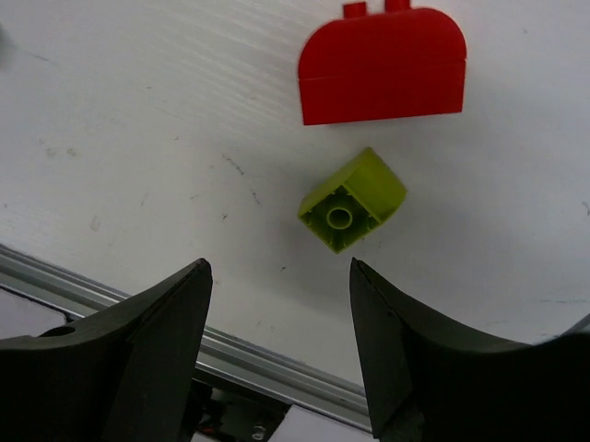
Hey, is the red rounded lego at column 383, row 66 more than 20 cm away from the gripper's fingertips if you measure in a straight line?
a: Yes
b: No
b

As seen in the picture, which way should the gripper move horizontally to make room between itself and the lime lego at column 352, row 199?
a: right
b: left
b

To reach the lime lego at column 352, row 199 in this image, which way should the red rounded lego at column 383, row 66 go vertically?
a: up
b: down
b

fingertips past the lime lego at column 352, row 199 after moving the gripper 2 cm forward?
a: Yes
b: No
b

